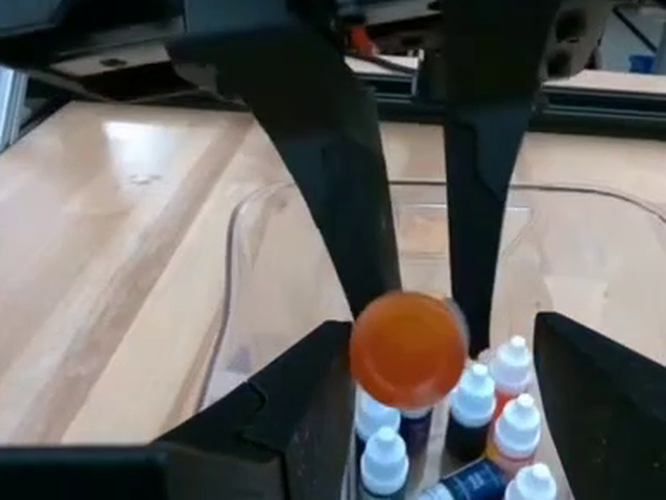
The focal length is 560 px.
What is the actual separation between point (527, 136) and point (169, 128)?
1.037 feet

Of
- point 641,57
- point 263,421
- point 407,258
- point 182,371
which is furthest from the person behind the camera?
point 641,57

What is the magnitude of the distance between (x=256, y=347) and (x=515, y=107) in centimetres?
21.4

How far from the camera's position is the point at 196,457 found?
0.135 feet

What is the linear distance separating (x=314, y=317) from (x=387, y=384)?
0.215 m

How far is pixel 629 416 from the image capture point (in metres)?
0.068

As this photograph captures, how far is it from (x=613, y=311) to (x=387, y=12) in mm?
250

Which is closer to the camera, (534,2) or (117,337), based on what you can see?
(534,2)

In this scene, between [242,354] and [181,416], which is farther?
[242,354]

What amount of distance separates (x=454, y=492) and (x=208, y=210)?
0.849 feet

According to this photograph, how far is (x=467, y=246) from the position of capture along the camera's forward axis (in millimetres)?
114

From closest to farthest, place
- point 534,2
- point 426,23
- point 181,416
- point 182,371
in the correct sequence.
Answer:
point 534,2, point 426,23, point 181,416, point 182,371

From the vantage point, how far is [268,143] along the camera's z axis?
0.474 m

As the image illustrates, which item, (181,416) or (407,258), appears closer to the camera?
(181,416)

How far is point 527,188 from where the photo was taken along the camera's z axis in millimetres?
413

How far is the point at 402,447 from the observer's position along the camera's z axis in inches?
7.93

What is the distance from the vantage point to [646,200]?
397 mm

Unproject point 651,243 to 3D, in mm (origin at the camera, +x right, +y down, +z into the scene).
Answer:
(217, -5, 357)

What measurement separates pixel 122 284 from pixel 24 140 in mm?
225

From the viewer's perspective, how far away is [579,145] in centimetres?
47.0

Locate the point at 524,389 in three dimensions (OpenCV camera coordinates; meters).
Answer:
(0.078, 0.057, 0.220)

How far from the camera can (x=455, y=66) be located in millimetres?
105

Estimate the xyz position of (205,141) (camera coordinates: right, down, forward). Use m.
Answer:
(-0.105, -0.090, 0.476)
